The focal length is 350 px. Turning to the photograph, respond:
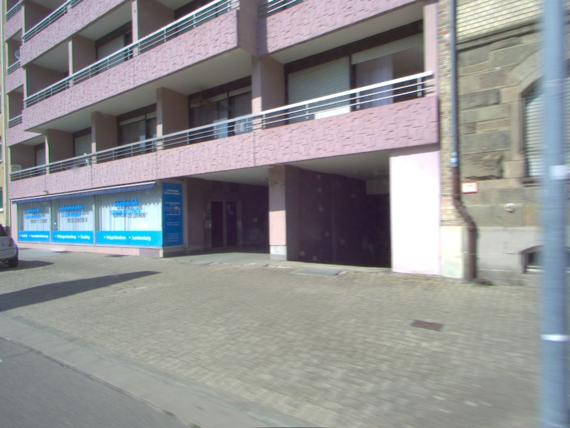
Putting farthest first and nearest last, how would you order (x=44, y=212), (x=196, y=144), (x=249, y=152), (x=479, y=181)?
1. (x=44, y=212)
2. (x=196, y=144)
3. (x=249, y=152)
4. (x=479, y=181)

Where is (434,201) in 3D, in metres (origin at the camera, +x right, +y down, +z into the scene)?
(3.01, -0.23, 6.99)

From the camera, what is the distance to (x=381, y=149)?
24.5 feet

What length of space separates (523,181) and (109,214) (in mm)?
13946

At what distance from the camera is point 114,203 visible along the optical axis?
13932 millimetres

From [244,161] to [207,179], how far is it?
4.36 meters

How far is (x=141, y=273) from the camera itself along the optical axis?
9086mm

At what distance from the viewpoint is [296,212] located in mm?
10669

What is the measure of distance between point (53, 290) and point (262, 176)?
23.9 ft

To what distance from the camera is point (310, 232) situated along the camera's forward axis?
37.6 ft

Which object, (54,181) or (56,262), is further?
(54,181)

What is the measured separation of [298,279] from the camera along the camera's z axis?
7347 mm

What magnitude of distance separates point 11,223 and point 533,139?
2410 cm

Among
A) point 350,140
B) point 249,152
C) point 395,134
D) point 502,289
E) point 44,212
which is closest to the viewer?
point 502,289

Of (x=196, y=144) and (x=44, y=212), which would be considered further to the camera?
(x=44, y=212)

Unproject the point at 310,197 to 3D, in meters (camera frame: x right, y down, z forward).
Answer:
(0.83, -0.54, 11.55)

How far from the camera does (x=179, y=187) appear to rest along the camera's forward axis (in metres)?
12.7

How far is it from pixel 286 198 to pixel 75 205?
36.1 feet

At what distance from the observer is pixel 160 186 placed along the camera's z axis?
486 inches

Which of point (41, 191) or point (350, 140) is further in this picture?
point (41, 191)

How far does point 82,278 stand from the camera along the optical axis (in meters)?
8.86

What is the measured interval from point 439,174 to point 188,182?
8.80m

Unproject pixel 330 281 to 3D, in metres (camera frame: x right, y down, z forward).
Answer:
(0.92, 1.31, 7.01)
